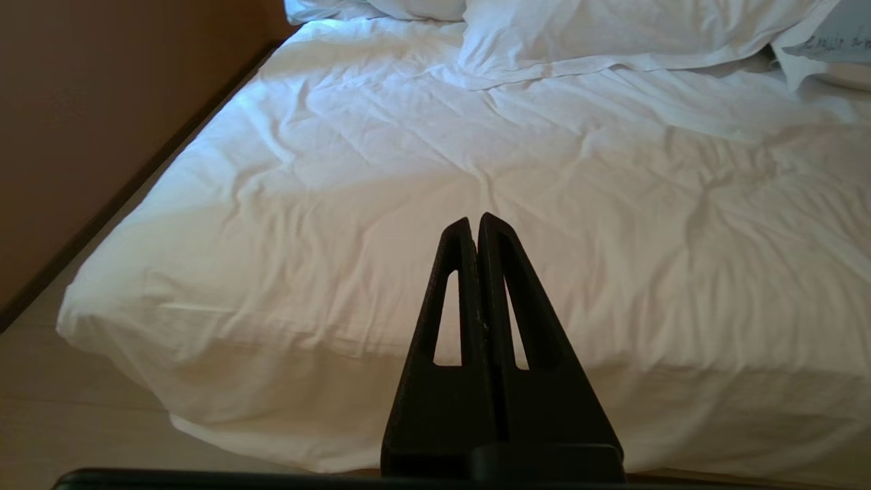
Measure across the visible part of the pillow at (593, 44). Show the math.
Physical size ≈ 62.3 cm
Endpoints: (463, 44), (765, 44)
Size in pixels = 765 - 463 = 302 px
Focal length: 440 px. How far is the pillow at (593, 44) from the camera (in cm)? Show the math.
Distance from the camera = focal length × physical size / size in pixels = 440 × 62.3 / 302 = 90.8 cm
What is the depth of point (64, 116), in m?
1.36
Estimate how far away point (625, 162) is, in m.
0.69
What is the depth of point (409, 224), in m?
0.59
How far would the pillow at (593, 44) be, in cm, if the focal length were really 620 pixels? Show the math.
Distance from the camera = focal length × physical size / size in pixels = 620 × 62.3 / 302 = 127.9 cm
